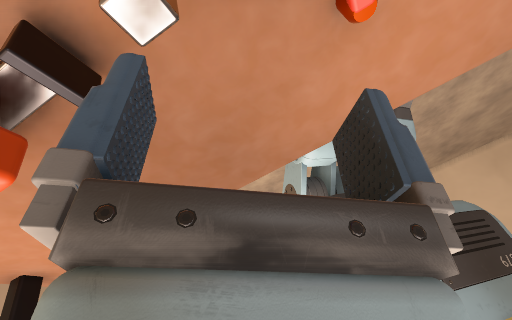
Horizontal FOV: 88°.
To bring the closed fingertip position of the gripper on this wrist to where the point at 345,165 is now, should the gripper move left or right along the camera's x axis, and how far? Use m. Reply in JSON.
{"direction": "right", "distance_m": 0.045}

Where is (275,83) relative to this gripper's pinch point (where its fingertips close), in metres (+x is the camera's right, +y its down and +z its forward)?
(0.027, -0.078, 0.235)

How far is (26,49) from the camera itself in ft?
0.699

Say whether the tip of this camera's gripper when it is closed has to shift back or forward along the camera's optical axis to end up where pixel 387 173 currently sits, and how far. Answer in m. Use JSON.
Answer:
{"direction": "back", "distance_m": 0.029}

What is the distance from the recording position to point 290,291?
0.056 metres

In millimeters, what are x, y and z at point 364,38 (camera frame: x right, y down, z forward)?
(139, -156, 342)

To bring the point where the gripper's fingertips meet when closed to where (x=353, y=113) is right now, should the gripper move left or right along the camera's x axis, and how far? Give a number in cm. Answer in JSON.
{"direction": "right", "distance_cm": 4.8}

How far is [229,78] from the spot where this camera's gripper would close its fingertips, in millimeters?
227

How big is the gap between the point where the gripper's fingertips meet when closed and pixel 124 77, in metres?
0.057

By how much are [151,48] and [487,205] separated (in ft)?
10.159

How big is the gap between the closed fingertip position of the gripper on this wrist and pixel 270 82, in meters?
0.245

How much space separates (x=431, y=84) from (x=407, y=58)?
0.315 feet

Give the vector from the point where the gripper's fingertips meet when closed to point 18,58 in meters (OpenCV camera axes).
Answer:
(-0.183, -0.052, 0.076)

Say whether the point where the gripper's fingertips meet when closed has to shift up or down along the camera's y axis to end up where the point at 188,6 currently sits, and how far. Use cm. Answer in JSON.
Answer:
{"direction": "up", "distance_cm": 12.5}

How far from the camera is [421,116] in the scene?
1.967 meters

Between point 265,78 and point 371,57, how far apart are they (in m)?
0.152

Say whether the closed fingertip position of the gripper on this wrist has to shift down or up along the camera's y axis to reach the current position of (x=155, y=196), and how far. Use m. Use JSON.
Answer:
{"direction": "down", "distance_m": 0.035}

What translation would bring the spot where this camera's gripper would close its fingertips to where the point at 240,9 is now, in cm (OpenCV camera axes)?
(-1.5, -13.0, 14.8)

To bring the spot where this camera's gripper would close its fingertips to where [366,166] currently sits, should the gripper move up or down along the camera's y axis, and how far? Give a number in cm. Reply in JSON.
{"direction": "down", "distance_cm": 2.9}

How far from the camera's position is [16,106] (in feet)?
0.933
